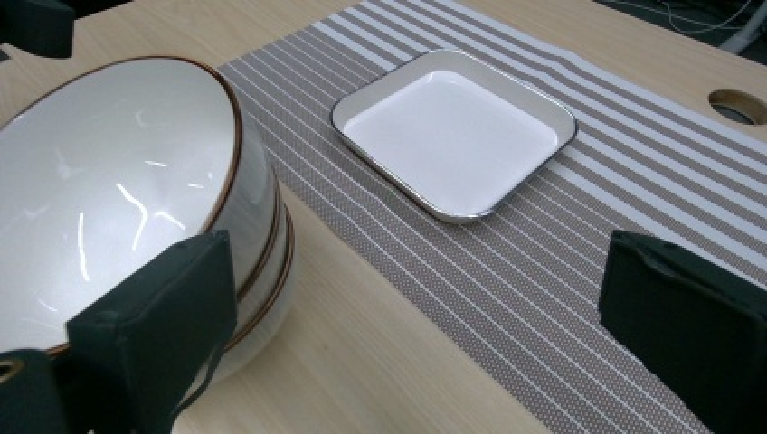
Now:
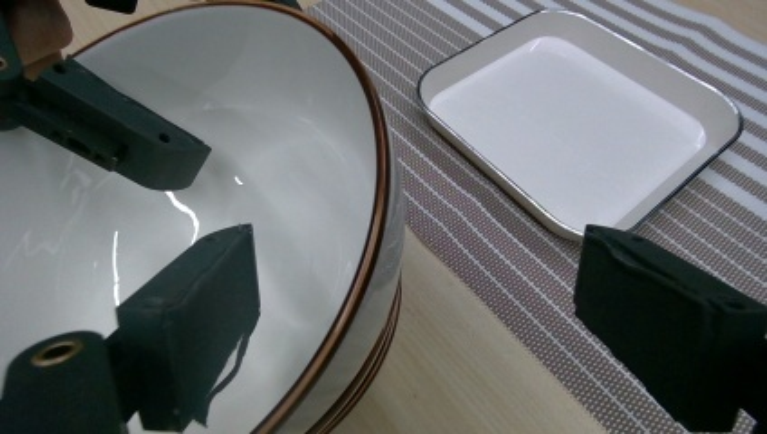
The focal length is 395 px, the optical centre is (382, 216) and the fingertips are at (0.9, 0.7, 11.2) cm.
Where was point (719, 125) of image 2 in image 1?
[564, 129]
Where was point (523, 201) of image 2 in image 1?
[415, 197]
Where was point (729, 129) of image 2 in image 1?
[569, 130]
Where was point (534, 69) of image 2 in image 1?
[431, 96]
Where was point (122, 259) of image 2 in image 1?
[86, 238]
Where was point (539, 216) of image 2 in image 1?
[425, 206]
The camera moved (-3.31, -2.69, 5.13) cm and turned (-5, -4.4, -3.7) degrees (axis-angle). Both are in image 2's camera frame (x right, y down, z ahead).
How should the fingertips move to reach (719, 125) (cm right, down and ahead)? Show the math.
In image 1: (564, 129)
Lens distortion: small
Without the rotation = (564, 129) rotated by (5, 4.4, 3.7) degrees = (614, 102)
Disparity in x = 614 - 719 = -105 px
Pixels from centre = 614 - 382 = 232 px
Depth = (focal length * move right - pixels from centre * move ahead) / disparity = (395 * (-3.31) - 232 * 5.13) / (-105) = (-1307.45 - 1190.16) / (-105) = -2497.61 / (-105) = 23.8 cm
Right of the camera: about 20.5 cm
Down from the camera: about -5.5 cm
Offset = (right, down, depth) - fingertips = (20.5, -5.5, 23.8) - (0.9, 0.7, 11.2) = (19.6, -6.2, 12.6) cm
Between the fingers? no
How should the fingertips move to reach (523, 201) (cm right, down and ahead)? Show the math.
In image 1: (415, 197)
Lens distortion: small
Without the rotation = (415, 197) rotated by (5, 4.4, 3.7) degrees = (448, 165)
Disparity in x = 448 - 523 = -75 px
Pixels from centre = 448 - 382 = 66 px
Depth = (focal length * move right - pixels from centre * move ahead) / disparity = (395 * (-3.31) - 66 * 5.13) / (-75) = (-1307.45 - 338.58) / (-75) = -1646.03 / (-75) = 21.9 cm
Right of the camera = (x - centre x) * depth / focal length = (523 - 382) * 21.9 / 395 = 7.8 cm
Down from the camera = (y - centre y) * depth / focal length = (201 - 216) * 21.9 / 395 = -0.8 cm
Offset = (right, down, depth) - fingertips = (7.8, -0.8, 21.9) - (0.9, 0.7, 11.2) = (6.9, -1.5, 10.7) cm
Between the fingers? no
